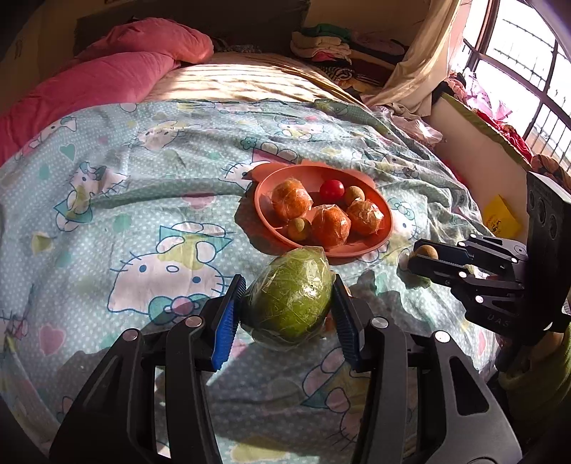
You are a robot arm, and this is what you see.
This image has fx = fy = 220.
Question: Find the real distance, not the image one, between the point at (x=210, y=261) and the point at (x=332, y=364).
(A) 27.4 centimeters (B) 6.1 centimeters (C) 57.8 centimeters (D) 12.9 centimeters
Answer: D

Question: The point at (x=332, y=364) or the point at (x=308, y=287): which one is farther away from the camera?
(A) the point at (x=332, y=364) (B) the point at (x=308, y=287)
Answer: A

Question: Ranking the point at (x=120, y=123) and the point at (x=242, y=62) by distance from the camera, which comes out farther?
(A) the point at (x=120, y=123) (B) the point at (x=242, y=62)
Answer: B

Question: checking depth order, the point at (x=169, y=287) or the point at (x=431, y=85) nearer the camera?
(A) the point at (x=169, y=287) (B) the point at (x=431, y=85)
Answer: A

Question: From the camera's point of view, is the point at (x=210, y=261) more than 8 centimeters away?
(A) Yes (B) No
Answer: A

